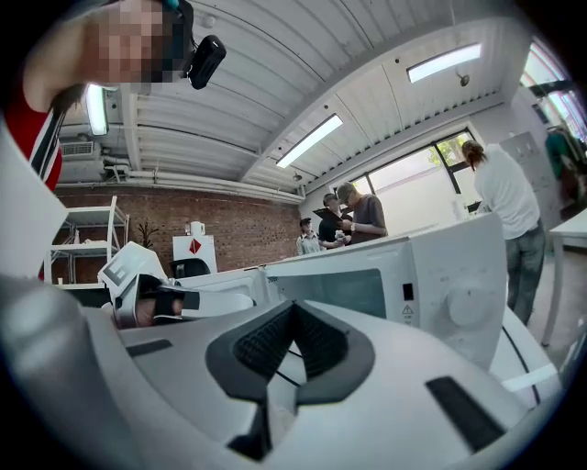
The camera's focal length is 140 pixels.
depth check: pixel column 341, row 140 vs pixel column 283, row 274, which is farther Pixel column 341, row 140.
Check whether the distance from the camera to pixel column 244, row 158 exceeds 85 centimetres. Yes.
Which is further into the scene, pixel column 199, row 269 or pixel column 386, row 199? Pixel column 386, row 199.
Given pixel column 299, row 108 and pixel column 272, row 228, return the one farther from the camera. Pixel column 272, row 228.
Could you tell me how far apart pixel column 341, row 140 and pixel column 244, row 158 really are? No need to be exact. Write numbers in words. One hundred forty-six centimetres.
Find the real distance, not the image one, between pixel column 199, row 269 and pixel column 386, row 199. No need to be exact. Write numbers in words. Two hundred seventy-four centimetres.
